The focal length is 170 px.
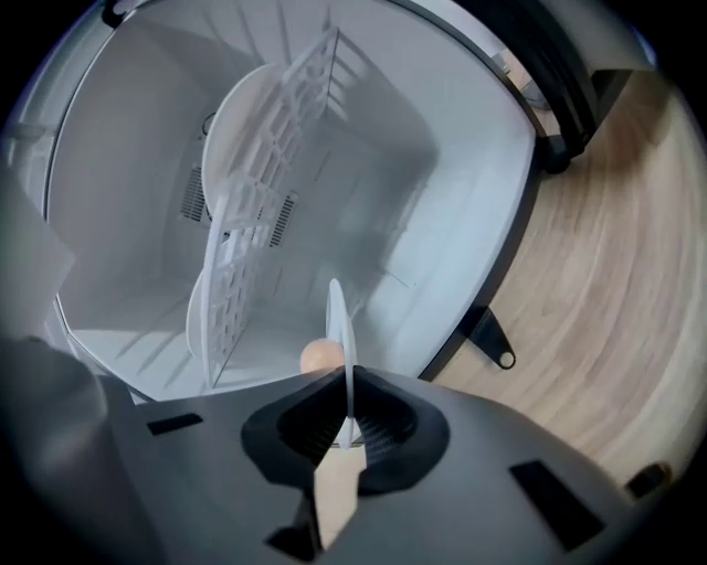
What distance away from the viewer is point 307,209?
246 mm

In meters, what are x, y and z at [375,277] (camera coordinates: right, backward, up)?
(0.031, -0.239, 0.011)

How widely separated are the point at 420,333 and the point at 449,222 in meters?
0.11

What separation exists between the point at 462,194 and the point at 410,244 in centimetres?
7.7

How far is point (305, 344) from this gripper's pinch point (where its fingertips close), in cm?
20.4

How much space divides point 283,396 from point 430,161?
280 millimetres

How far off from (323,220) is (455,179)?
19.4 centimetres

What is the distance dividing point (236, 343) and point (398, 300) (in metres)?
0.24

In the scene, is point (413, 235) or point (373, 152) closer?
point (413, 235)

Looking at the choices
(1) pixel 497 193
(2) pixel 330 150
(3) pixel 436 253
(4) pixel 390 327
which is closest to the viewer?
(1) pixel 497 193

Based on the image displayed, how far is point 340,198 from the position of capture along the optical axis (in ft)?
0.81

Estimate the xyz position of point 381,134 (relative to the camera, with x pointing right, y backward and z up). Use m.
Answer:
(0.038, -0.176, 0.202)

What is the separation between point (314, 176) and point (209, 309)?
22.8 centimetres

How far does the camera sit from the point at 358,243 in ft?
0.92

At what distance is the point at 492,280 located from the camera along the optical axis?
103mm

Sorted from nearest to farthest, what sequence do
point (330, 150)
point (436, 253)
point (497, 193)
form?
1. point (497, 193)
2. point (436, 253)
3. point (330, 150)

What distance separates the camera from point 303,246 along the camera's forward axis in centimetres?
26.8

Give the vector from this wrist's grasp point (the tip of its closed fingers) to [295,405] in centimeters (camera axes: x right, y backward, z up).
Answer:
(-1.6, 4.9, 0.4)

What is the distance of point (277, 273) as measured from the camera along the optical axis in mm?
277

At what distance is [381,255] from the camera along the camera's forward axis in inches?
9.47

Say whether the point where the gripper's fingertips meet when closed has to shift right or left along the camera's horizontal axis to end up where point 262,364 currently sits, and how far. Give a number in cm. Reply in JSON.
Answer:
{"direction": "left", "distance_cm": 12.1}

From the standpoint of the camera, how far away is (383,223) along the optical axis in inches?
10.41

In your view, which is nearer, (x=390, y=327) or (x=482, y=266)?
(x=482, y=266)

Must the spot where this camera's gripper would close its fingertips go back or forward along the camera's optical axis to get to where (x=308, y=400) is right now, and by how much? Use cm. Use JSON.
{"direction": "back", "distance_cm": 4.2}

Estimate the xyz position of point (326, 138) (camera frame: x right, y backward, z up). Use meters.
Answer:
(-0.041, -0.204, 0.223)

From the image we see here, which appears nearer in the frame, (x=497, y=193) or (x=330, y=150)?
(x=497, y=193)

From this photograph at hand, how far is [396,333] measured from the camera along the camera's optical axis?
161mm
